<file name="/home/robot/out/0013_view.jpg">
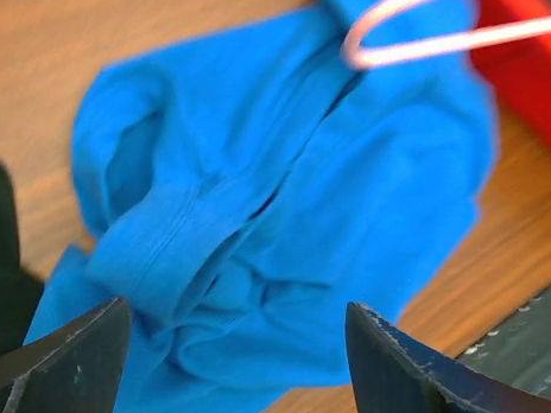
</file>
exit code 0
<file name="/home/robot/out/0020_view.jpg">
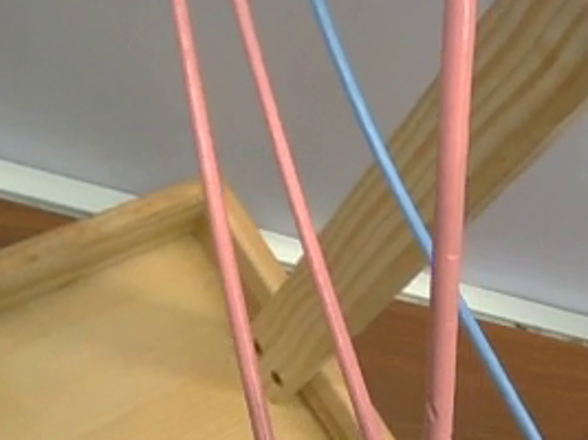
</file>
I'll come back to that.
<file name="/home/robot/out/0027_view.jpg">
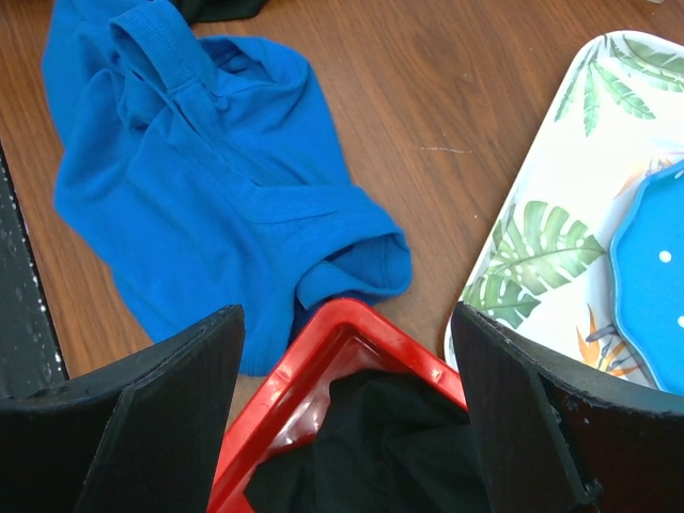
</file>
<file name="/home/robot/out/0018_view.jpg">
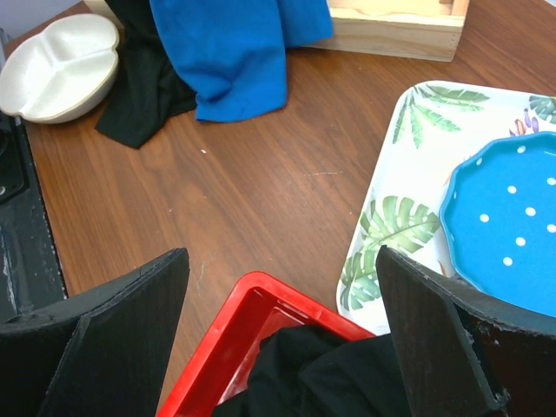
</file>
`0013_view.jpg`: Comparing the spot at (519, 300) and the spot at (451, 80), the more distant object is the spot at (519, 300).
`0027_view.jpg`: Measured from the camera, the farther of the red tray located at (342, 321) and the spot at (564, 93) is the spot at (564, 93).
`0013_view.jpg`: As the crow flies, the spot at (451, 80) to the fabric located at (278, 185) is 13 cm.
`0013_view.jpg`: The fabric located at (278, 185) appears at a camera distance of 24 cm.
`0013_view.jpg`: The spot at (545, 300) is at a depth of 36 cm.
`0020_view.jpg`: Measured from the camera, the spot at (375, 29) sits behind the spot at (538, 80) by 18 cm.
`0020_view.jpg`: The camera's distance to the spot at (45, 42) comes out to 51 cm.
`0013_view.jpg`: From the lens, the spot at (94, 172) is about 22 cm away.
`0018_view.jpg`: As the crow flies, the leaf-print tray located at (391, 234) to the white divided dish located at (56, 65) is 55 cm.
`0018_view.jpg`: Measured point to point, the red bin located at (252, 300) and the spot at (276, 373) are 6 cm apart.
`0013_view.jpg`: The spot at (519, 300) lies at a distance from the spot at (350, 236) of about 18 cm.
